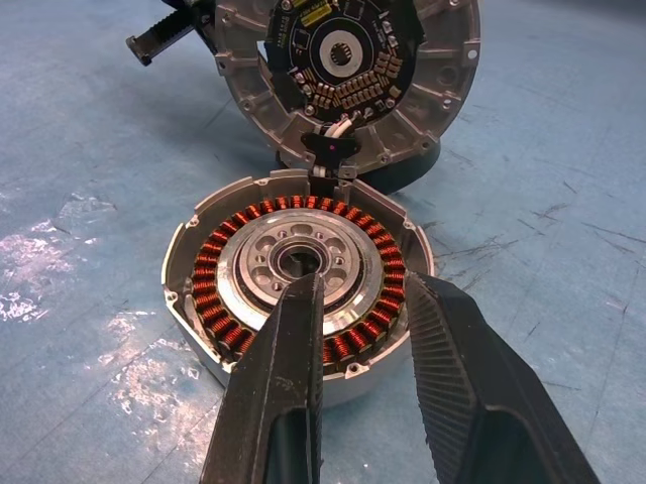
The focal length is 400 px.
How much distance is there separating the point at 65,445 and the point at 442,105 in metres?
0.178

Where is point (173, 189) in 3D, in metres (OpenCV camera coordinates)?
(-0.082, -0.031, 0.222)

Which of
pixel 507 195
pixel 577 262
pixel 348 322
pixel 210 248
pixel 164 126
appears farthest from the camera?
pixel 164 126

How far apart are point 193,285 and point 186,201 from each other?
0.085 metres

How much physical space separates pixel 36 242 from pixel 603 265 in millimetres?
270

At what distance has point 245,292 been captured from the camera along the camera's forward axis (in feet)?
0.463

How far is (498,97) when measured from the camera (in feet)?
0.935

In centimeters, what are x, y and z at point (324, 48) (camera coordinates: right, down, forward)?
(0.1, -7.2, 14.6)

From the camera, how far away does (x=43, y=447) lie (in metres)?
0.137

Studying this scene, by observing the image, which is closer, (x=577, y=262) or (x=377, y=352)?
(x=377, y=352)

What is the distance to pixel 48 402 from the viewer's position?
0.147m

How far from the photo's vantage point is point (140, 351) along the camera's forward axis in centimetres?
16.0

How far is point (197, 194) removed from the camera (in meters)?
0.219

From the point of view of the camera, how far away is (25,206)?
0.694 feet

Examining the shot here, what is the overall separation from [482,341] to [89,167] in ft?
0.783

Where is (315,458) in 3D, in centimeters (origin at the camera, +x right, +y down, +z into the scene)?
(-0.1, 3.3, 6.2)

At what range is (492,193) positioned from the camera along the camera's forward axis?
22.0 centimetres

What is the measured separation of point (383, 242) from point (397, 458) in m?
0.077

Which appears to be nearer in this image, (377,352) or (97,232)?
(377,352)

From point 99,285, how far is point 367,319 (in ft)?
0.406

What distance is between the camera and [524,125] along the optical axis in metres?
0.262

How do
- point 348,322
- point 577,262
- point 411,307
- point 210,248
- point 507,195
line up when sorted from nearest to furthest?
point 411,307, point 348,322, point 210,248, point 577,262, point 507,195
